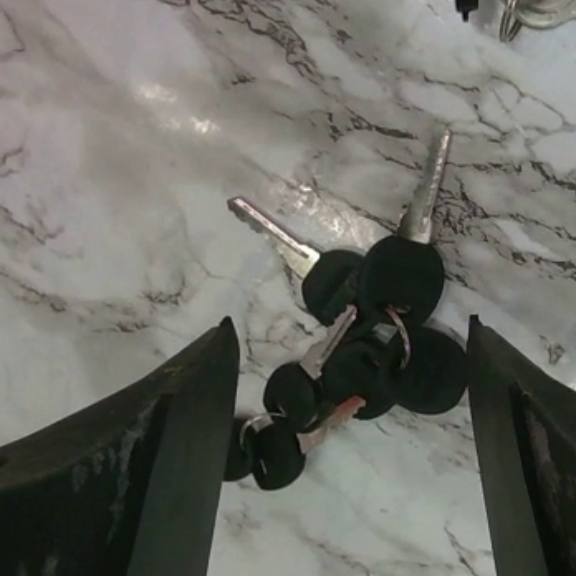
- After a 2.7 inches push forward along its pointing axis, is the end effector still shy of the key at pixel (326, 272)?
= No
